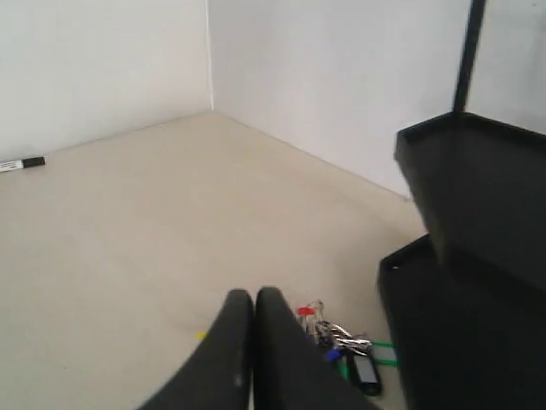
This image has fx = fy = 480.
Out of the spot at x=263, y=321 and the spot at x=457, y=82, which one is the farther away?
The spot at x=457, y=82 lies farther out.
Using depth, how far is the spot at x=31, y=225 from the spot at x=514, y=24?
Approximately 25.5 in.
which one closer to camera, the spot at x=63, y=145 or the spot at x=482, y=286?
The nearer one is the spot at x=482, y=286.
Is the spot at x=514, y=24 nearer than 50 in to the camera or not? (Y/N)
Y.
distance from camera to the spot at x=296, y=283?
It's about 22.0 in away.
Depth estimate for the spot at x=31, y=225, please.
Somewhere near 25.7 in.
how far away is the spot at x=63, y=145 from the spot at x=263, y=321
~34.1 in
